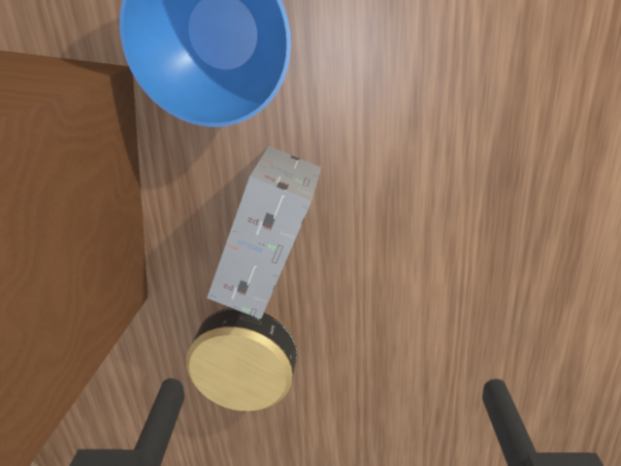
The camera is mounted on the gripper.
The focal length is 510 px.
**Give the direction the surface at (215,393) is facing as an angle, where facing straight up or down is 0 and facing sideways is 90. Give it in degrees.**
0 degrees

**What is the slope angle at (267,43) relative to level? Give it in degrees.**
49 degrees

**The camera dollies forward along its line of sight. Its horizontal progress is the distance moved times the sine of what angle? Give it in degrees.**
28 degrees

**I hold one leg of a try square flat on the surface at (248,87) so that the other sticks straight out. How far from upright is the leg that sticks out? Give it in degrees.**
52 degrees

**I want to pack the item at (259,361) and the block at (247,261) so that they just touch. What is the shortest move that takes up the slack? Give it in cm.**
3.4 cm

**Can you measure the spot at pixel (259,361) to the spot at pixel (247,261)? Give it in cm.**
10.4 cm

